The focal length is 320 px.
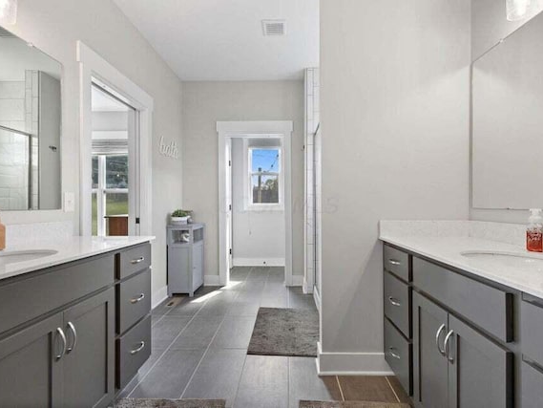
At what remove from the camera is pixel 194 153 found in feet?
14.3

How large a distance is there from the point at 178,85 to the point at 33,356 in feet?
12.4

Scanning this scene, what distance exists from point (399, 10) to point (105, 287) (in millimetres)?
2368

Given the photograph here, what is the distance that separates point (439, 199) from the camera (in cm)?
205

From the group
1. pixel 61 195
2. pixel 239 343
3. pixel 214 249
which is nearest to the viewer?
pixel 61 195

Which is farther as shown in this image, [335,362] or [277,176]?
[277,176]

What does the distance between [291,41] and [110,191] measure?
3709 mm

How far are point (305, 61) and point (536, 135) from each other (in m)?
2.72

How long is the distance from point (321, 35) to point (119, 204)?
4.32 metres

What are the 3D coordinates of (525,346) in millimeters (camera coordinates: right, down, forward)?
(703, 393, 869)

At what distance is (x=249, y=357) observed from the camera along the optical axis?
90.8 inches

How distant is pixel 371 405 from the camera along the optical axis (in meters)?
1.71

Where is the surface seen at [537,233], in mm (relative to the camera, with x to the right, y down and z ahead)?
(1195, 133, 1408)

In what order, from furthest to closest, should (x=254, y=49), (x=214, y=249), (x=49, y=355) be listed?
(x=214, y=249), (x=254, y=49), (x=49, y=355)

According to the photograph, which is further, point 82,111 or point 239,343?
point 239,343

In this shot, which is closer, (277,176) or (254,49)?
(254,49)

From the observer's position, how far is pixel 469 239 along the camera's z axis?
188cm

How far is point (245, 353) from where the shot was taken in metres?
2.38

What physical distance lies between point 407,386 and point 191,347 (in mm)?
1570

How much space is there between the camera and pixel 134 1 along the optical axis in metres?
2.62

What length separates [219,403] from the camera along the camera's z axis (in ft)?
5.77

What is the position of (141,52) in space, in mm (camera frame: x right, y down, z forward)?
(-1259, -1475, 3127)

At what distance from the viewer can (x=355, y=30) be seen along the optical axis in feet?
6.79
